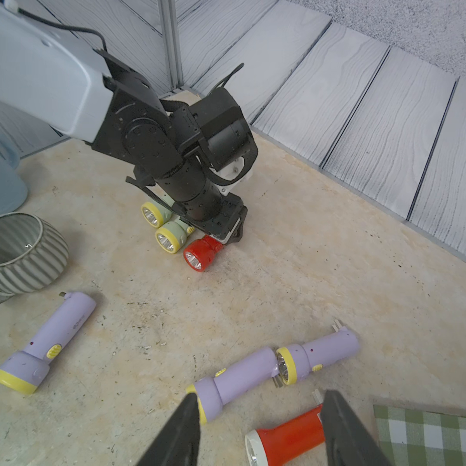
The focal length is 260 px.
the green checked cloth at (420, 439) relative offset (hand frame) (metres) = 0.197 right; 0.262 down; 0.134 forward
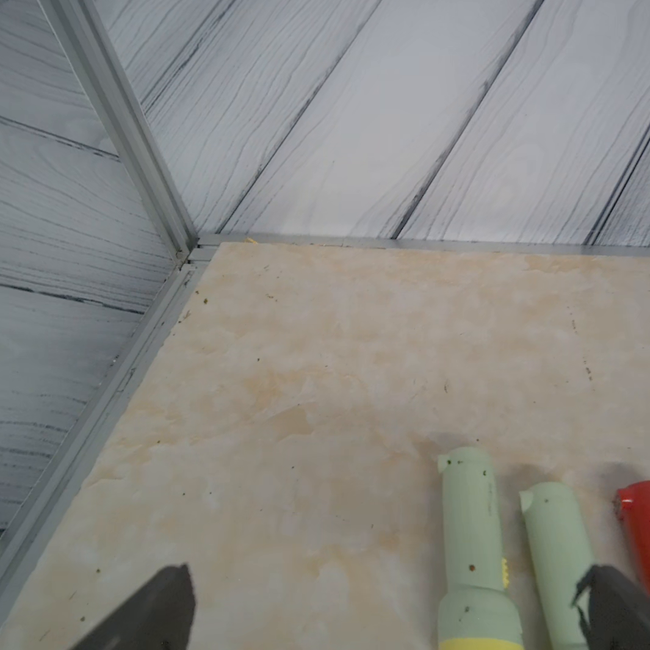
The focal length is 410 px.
the green flashlight at (480, 630) relative offset (hand frame) (metres) = 0.054 right; 0.127 down; 0.063 forward
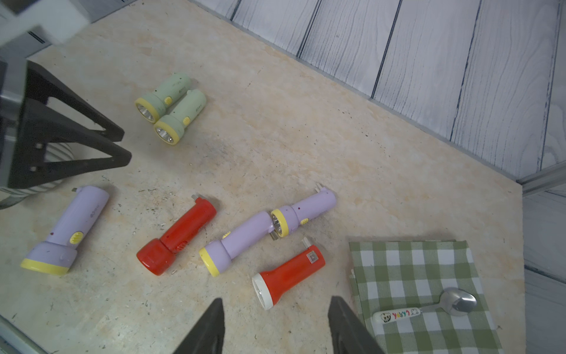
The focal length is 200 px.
the spoon at (458, 303) relative offset (hand frame) (metres) = 0.279 right; 0.199 down; 0.142 forward
